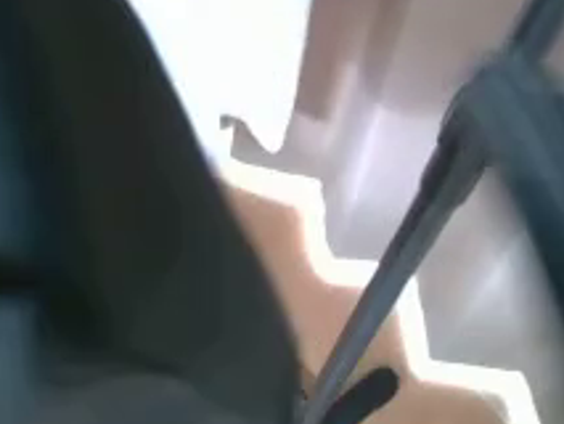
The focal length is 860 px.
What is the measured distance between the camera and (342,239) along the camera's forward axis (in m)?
1.28

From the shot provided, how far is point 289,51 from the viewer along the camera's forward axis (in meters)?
0.87

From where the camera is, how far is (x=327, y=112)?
1043 millimetres

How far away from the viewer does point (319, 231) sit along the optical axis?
1.30 metres

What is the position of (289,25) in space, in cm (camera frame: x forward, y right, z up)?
(83.9, 0.6, 18.5)

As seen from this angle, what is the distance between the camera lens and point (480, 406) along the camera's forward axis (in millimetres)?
1257

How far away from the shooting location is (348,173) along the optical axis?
1.13m

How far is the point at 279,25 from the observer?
0.83 m

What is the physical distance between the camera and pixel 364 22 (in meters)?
0.89

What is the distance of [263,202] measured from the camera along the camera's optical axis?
131.0 centimetres
